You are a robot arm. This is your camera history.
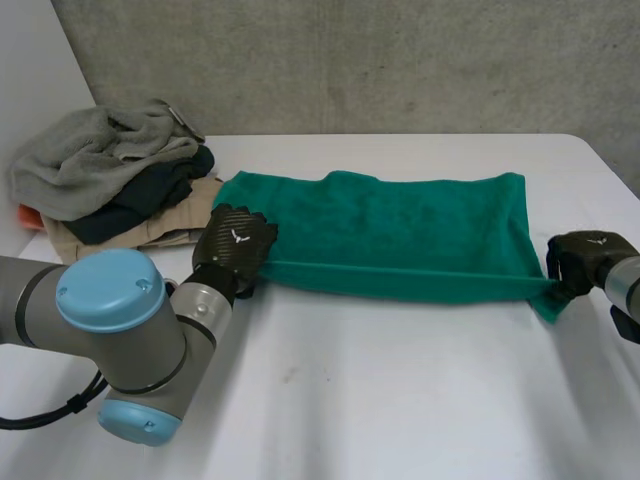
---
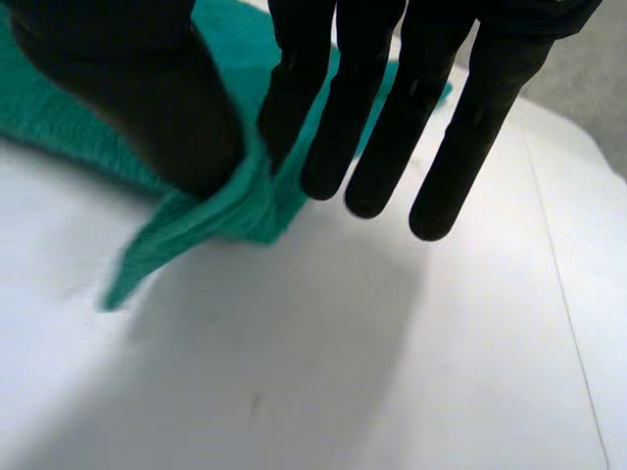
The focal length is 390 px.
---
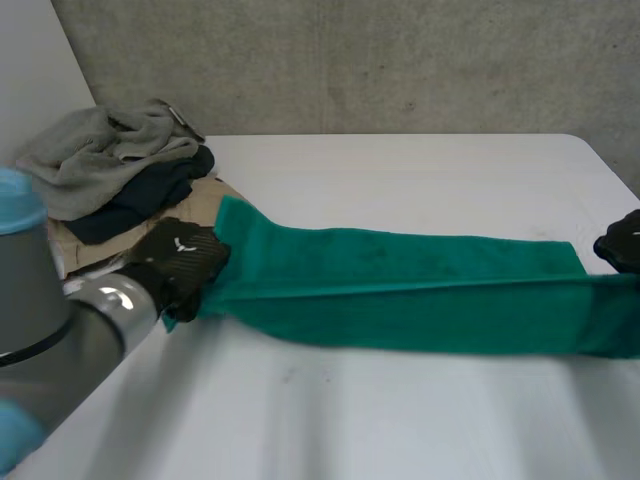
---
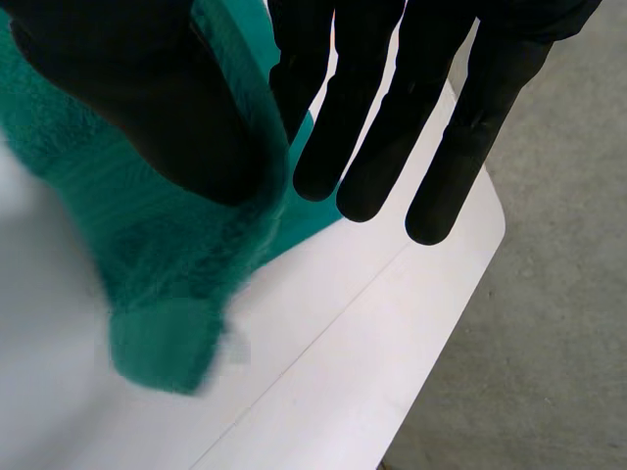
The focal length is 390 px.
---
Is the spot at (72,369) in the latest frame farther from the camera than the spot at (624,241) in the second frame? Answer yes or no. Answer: no
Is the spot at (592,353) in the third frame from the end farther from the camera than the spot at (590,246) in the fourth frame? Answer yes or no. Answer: no
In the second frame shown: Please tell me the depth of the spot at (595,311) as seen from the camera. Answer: 22.1 centimeters
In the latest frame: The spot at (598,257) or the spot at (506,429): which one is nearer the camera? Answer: the spot at (598,257)
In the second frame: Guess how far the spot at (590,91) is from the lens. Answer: 54.4 centimeters
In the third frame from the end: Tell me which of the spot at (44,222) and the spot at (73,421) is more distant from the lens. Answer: the spot at (44,222)
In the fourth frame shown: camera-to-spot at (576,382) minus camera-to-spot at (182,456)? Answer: 53.2 centimeters
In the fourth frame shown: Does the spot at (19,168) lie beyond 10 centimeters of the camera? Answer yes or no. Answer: yes
